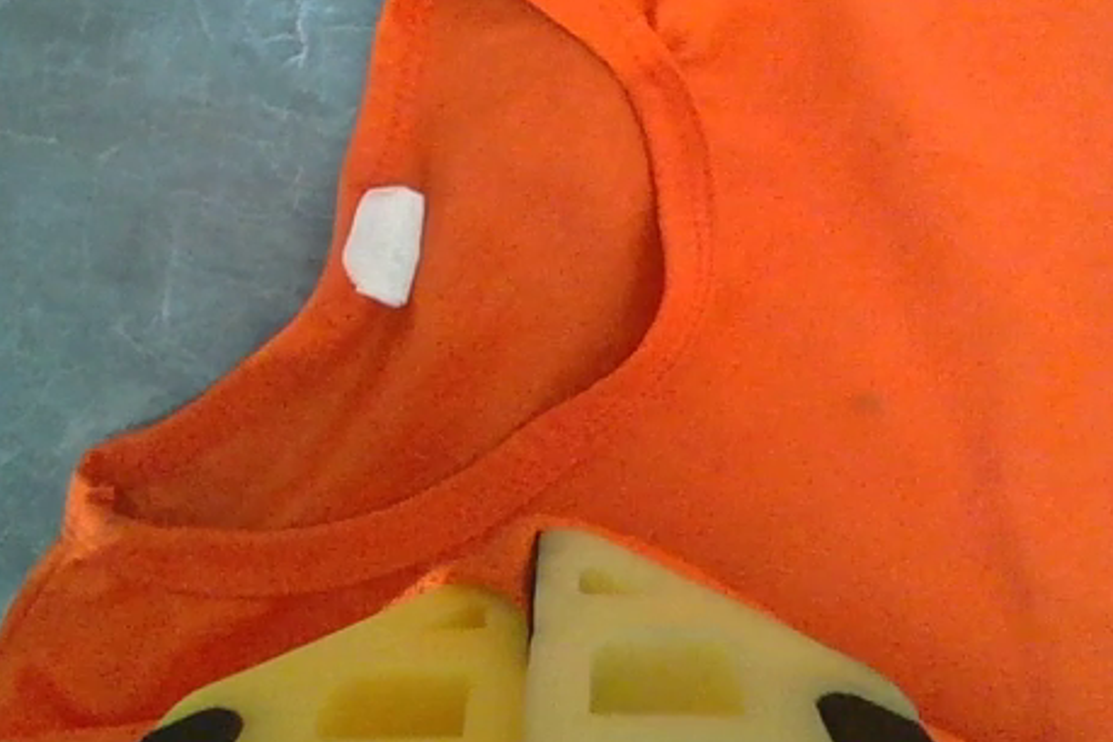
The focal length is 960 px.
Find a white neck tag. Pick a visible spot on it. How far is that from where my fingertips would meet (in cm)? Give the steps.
Where the fingertips would meet: pixel (531, 590), depth ≈ 9.4 cm
White neck tag: pixel (381, 243), depth ≈ 21.2 cm
Ahead = object depth − fingertip depth = 21.2 − 9.4 = 11.8 cm
Right of the fingertips ≈ -3.2 cm
Down from the fingertips ≈ -3.3 cm
Distance = √(ahead² + right² + down²) = √(11.8² + (-3.2)² + (-3.3)²) = 12.7 cm
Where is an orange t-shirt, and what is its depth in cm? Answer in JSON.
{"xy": [920, 139], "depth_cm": 24.0}
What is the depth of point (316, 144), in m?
0.219
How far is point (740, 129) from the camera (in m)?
0.231
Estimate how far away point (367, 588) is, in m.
0.215
